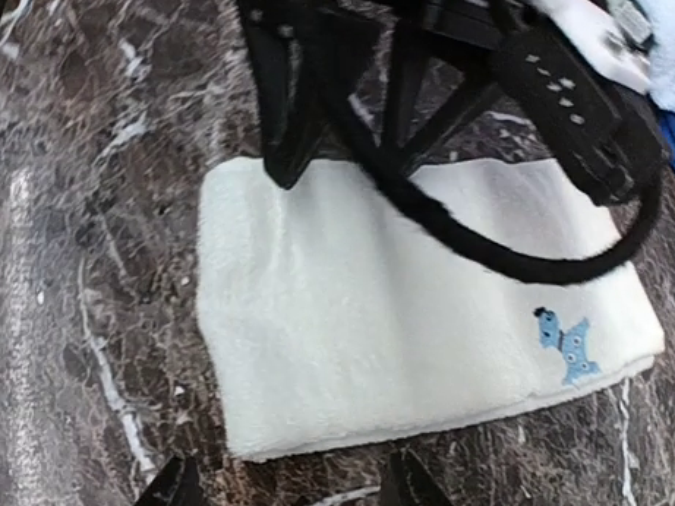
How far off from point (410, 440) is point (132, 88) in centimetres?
21.9

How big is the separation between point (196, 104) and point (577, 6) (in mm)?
189

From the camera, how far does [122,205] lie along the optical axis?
0.693 feet

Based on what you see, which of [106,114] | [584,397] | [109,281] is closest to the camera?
[109,281]

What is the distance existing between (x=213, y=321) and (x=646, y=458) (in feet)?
0.865

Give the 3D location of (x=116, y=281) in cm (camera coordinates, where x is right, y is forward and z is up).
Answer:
(-9.4, 19.9, -1.3)

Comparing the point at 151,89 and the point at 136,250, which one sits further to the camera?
the point at 151,89

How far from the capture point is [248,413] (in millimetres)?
176

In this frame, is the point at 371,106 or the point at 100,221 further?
the point at 371,106

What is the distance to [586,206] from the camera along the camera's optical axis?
28.5 cm

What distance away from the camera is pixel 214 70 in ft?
0.824

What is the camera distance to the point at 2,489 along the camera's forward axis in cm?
15.4

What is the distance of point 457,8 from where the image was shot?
0.149m

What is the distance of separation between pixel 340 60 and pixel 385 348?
0.391ft

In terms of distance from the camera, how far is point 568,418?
0.796ft

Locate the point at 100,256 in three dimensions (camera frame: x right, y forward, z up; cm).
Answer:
(-10.2, 20.0, -0.3)

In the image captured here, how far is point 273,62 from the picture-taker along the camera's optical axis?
0.174 meters

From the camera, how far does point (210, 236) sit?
0.202m

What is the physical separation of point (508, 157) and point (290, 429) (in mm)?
208

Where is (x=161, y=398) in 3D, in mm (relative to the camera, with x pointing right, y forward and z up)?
(-70, 189, -60)

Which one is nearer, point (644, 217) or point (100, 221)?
point (644, 217)

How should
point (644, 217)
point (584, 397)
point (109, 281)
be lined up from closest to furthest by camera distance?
point (644, 217), point (109, 281), point (584, 397)

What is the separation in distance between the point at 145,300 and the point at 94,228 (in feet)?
0.133
